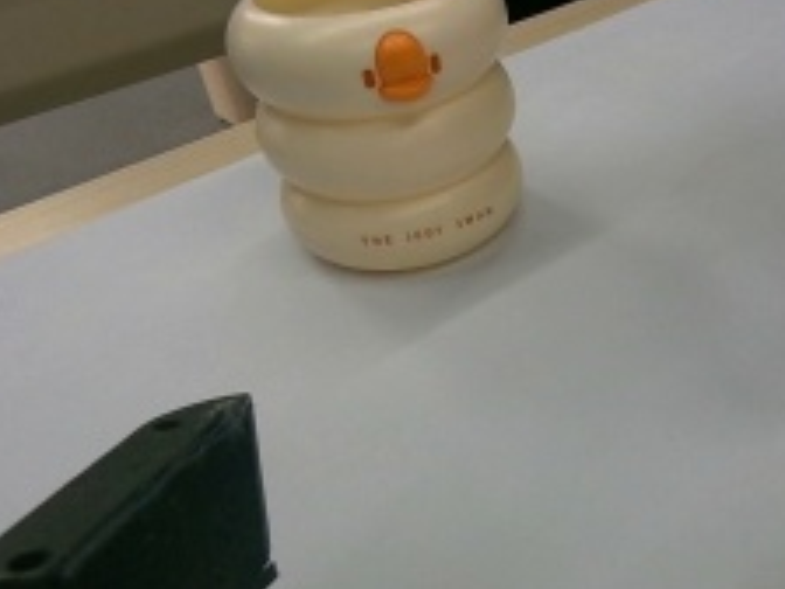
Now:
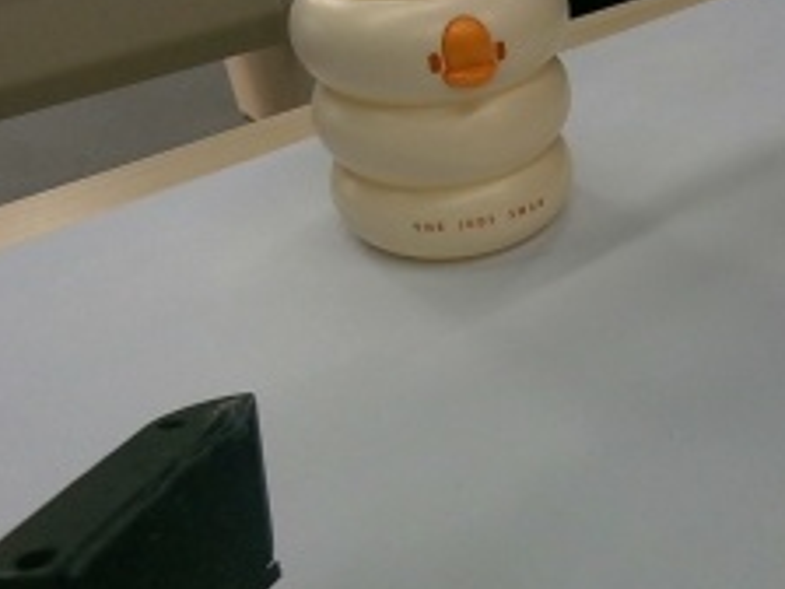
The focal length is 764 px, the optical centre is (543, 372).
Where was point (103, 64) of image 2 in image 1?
[74, 75]
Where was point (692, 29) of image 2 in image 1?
[649, 24]
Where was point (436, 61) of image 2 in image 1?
[370, 76]
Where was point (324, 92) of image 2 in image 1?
[266, 110]
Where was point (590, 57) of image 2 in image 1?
[540, 58]
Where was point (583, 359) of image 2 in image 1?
[532, 367]
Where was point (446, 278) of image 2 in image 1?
[399, 290]
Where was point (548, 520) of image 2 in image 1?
[494, 532]
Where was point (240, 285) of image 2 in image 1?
[193, 305]
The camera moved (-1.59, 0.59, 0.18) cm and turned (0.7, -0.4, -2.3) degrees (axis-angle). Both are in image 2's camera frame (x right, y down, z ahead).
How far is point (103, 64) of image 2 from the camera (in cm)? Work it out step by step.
Same point in image 1: (74, 75)
Lens distortion: small
Corrected for the turn = (74, 75) rotated by (-0.7, 0.4, 2.3) degrees = (96, 69)
Disparity in x = 96 − 103 = -7 px, too small to triangulate
Estimated depth ≈ 146.5 cm
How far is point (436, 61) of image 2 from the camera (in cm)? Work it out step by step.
Same point in image 1: (370, 76)
Lens distortion: small
Corrected for the turn = (370, 76) rotated by (-0.7, 0.4, 2.3) degrees = (388, 81)
Disparity in x = 388 − 436 = -48 px
Pixels from centre = 388 − 543 = -155 px
Depth = (focal length × move right − pixels from centre × move ahead) ÷ disparity = (764 × (-1.59) − (-155) × 0.18) ÷ (-48) = (-1214.76 − (-27.9)) ÷ (-48) = -1186.86 ÷ (-48) = 24.7 cm
